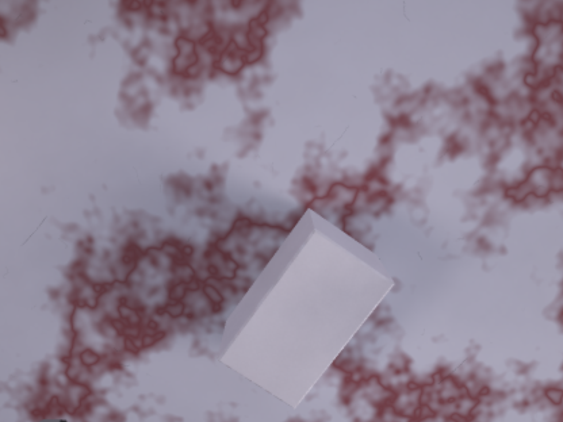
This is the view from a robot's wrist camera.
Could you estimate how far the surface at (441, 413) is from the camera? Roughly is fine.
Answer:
I'd say 231 mm.
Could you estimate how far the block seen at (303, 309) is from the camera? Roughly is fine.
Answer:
I'd say 181 mm.
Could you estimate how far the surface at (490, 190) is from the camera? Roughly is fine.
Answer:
I'd say 210 mm.
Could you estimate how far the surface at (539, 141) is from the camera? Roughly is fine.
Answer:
I'd say 206 mm.
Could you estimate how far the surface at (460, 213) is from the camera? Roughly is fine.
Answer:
I'd say 212 mm.
